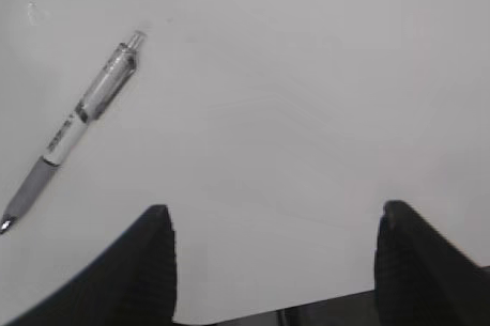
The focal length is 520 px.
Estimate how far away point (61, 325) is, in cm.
7.3
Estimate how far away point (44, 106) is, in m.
0.323
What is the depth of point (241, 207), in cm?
33.3
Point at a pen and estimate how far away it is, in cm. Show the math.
Location: (122, 64)
Opposite edges: (1, 234), (144, 34)
Span in pixels = √((144 − 1)² + (234 − 34)²) = 246 px
True span ≈ 14.9 cm
Depth = focal length × true span ÷ span in pixels = 520 × 14.9 ÷ 246 = 31.5 cm
